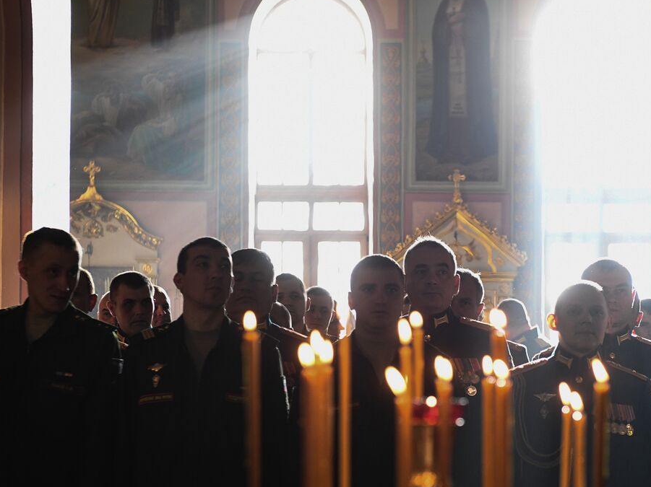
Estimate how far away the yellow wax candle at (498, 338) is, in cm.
183.3
